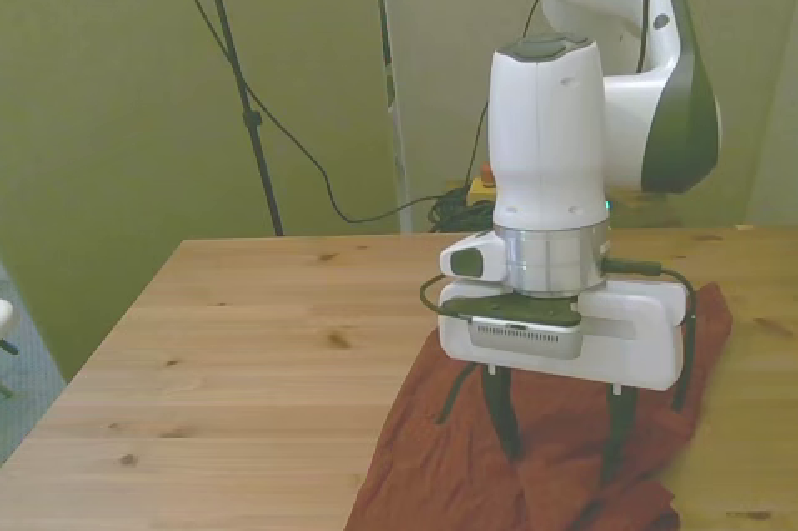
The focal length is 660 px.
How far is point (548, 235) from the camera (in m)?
0.46
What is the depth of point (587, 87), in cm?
44.1
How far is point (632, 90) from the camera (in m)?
0.51
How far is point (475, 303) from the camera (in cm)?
54.1
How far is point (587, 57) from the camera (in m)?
0.44
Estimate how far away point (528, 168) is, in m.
0.45
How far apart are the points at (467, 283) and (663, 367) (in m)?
0.16
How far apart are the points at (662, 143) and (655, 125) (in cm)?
1.5
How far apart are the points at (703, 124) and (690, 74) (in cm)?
4.4
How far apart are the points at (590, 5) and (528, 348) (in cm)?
35.0
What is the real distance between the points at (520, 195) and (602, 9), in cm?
28.2
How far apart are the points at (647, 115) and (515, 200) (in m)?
0.13
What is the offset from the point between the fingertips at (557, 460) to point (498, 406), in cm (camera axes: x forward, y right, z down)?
-0.2, -5.1, -4.7
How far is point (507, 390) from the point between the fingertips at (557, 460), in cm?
7.7
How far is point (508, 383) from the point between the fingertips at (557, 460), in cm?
8.0
